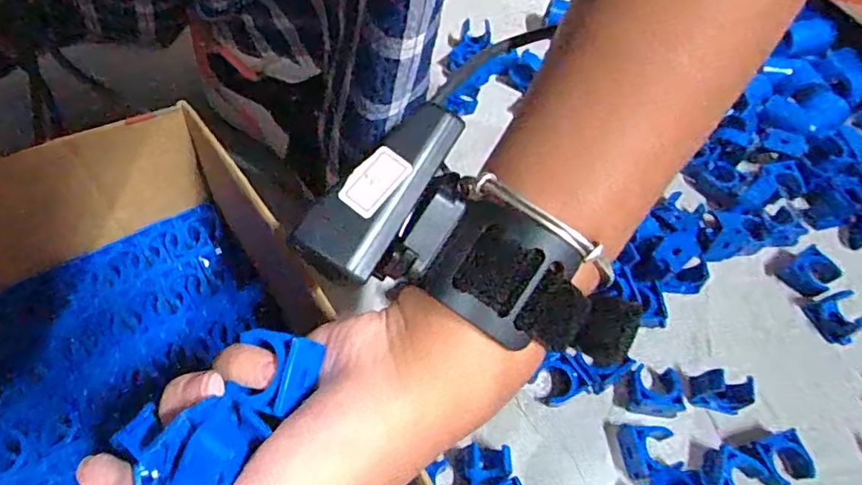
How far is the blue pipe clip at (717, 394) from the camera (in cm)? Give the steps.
Opposite edges: (687, 382), (755, 399)
Physical span: about 4.1 cm
Span in the image = sqrt((755 - 687)^2 + (399 - 382)^2) = 70 px
Focal length: about 570 px
Depth = focal length * physical span / span in the image = 570 * 4.1 / 70 = 33.4 cm
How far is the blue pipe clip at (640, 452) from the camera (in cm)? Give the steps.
Opposite edges: (623, 464), (682, 464)
Physical span: about 3.4 cm
Span in the image = 682 - 623 = 59 px
Depth = focal length * physical span / span in the image = 570 * 3.4 / 59 = 32.8 cm
